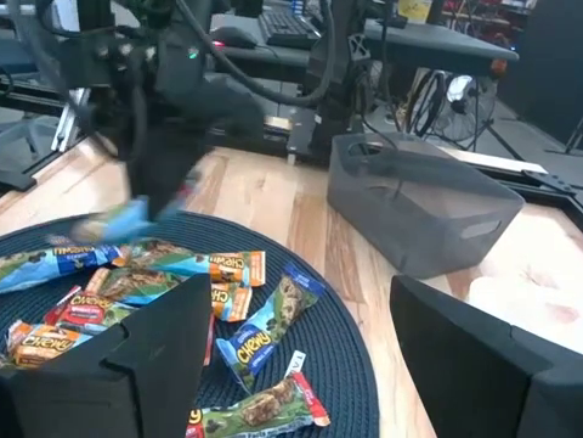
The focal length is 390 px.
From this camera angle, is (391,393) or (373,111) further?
(373,111)

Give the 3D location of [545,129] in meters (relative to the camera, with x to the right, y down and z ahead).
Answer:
(2.377, -0.838, 3.861)

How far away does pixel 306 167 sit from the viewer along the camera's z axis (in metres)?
0.599

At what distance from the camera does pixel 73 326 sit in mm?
271

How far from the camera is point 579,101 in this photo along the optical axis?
11.653ft

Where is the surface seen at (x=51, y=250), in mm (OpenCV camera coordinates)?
(-205, 26, 322)

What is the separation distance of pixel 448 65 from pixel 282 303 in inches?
37.31

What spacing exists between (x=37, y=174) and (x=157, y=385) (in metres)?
0.492

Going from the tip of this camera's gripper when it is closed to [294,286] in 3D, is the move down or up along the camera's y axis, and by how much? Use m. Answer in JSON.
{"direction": "down", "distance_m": 0.039}

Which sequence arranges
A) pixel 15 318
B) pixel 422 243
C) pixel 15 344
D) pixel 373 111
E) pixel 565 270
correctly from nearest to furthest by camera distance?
pixel 15 344
pixel 15 318
pixel 422 243
pixel 565 270
pixel 373 111

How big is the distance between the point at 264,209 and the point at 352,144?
0.143m

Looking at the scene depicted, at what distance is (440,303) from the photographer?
0.087m

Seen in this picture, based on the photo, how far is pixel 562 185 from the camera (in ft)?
2.123

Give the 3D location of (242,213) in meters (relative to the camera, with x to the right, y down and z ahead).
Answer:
(-0.059, -0.006, 0.465)

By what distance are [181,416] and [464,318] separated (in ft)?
0.198

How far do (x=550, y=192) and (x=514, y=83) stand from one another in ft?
13.699

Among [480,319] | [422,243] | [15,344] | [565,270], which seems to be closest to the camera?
[480,319]

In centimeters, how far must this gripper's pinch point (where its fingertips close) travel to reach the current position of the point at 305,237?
33.6

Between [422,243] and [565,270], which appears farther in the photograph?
[565,270]

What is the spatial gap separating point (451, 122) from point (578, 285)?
326.0cm

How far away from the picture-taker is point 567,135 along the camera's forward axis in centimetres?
368.5

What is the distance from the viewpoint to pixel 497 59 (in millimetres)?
1021

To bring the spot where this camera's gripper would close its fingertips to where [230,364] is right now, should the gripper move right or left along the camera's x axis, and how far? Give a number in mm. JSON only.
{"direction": "left", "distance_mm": 45}

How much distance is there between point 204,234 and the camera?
1.359 ft

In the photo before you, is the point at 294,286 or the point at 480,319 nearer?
the point at 480,319

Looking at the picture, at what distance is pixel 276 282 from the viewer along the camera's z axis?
14.59 inches

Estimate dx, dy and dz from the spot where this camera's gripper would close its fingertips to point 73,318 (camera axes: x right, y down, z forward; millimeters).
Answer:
(-162, 53, 166)
